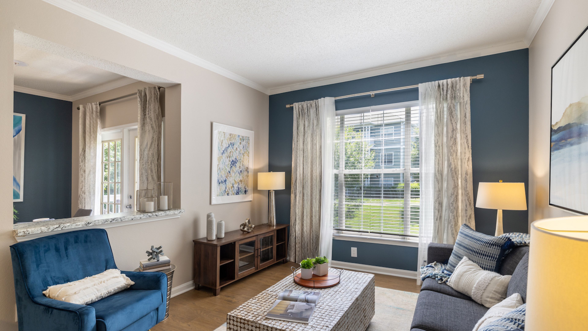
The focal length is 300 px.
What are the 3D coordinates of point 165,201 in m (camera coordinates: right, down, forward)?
(-1.43, 0.40, 3.29)

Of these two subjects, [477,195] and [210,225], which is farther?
[210,225]

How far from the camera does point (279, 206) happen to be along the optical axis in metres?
4.82

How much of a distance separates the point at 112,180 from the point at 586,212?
5.37 m

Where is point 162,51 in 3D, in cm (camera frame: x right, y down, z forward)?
(-143, -124, 321)

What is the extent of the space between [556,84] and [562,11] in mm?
507

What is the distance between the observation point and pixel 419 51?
136 inches

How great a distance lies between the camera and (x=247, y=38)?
10.1 feet

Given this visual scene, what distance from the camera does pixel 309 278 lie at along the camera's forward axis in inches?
97.2

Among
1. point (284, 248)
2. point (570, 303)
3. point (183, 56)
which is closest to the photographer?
point (570, 303)

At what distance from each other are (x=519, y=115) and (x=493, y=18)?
1.11 m

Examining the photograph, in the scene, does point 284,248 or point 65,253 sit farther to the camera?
point 284,248

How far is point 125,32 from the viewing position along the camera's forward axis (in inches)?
112

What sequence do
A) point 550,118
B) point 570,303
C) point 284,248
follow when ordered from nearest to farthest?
point 570,303
point 550,118
point 284,248

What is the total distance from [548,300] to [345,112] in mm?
3911

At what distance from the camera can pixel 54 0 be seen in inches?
91.8

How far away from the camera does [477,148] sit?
3373mm

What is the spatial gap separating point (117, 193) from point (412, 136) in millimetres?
4396

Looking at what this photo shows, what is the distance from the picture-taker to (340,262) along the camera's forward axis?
4262mm

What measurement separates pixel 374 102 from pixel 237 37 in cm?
203

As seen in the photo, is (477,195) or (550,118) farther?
(477,195)

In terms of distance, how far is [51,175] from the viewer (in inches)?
194

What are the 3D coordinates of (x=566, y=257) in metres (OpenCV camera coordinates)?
(0.45, 0.15, 0.49)
